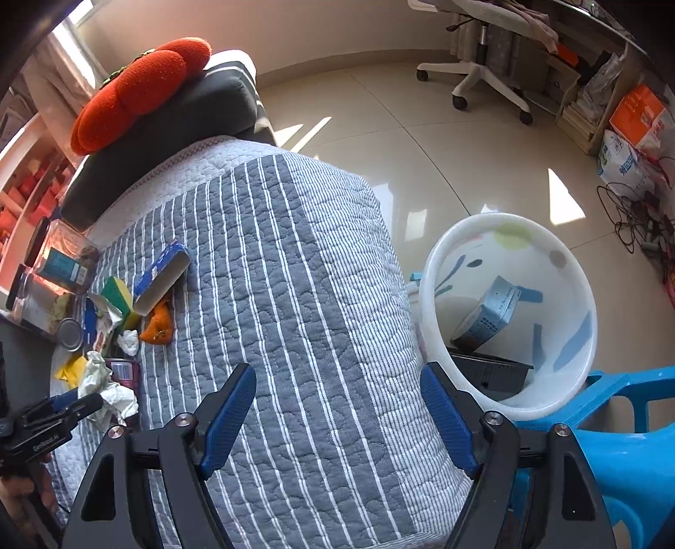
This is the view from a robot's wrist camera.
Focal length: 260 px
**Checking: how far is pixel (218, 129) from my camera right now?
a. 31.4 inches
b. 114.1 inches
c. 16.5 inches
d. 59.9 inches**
c. 16.5 inches

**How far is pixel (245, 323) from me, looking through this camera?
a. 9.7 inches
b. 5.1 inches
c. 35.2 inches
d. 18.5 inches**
a. 9.7 inches

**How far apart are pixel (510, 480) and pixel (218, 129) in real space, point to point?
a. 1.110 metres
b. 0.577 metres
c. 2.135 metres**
b. 0.577 metres

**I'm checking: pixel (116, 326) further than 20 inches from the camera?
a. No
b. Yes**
a. No

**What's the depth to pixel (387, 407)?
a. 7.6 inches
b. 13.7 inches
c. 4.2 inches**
a. 7.6 inches

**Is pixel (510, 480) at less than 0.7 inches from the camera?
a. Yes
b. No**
b. No

